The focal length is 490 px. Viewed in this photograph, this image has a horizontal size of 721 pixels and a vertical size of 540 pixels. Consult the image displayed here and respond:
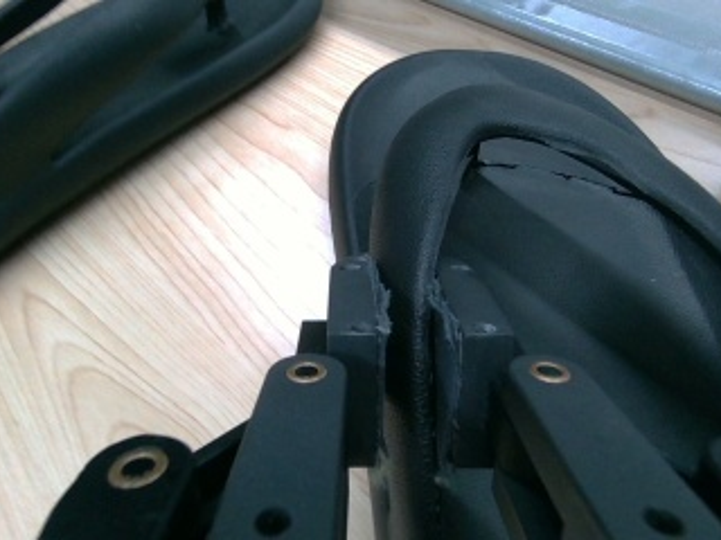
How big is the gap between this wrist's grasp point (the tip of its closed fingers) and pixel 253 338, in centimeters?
7.5

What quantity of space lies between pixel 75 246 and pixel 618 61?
24.1cm

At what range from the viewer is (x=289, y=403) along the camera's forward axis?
6.4 cm

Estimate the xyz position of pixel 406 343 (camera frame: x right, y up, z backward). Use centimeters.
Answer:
(0.8, -1.3, -8.7)

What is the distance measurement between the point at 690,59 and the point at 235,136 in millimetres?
196

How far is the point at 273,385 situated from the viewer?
0.068 metres

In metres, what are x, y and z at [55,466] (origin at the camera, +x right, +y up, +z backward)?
(-0.098, -0.064, -0.156)

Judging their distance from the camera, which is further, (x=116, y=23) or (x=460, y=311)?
(x=116, y=23)

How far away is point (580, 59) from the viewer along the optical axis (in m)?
0.214

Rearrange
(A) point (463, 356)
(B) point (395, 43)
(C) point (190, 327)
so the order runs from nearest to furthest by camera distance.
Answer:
(A) point (463, 356)
(C) point (190, 327)
(B) point (395, 43)

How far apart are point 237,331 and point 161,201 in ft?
0.253

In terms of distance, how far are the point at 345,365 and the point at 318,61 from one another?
0.205m

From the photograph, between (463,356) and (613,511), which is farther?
(463,356)

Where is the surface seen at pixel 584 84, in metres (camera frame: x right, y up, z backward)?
(0.091, 0.075, -0.197)

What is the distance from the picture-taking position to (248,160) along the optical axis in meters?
0.215

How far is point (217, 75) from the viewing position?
0.721 ft

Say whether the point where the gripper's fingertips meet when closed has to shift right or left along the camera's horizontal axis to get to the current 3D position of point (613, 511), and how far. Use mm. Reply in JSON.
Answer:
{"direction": "right", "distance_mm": 16}

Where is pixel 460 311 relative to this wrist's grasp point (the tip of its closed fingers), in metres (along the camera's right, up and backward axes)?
(0.008, -0.001, 0.030)

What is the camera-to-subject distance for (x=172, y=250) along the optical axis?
7.68 inches

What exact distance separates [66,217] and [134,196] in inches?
1.23

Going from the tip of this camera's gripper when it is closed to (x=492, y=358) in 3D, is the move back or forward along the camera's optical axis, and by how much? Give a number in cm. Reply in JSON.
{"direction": "back", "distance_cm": 3.7}

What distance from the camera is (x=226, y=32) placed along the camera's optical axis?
0.231m

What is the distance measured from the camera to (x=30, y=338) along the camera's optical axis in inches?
7.24

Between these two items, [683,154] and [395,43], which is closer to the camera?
[683,154]

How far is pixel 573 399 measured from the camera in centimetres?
6.5

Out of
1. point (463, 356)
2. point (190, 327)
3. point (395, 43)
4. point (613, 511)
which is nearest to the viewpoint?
point (613, 511)

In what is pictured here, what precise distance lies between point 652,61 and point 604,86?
0.063 ft
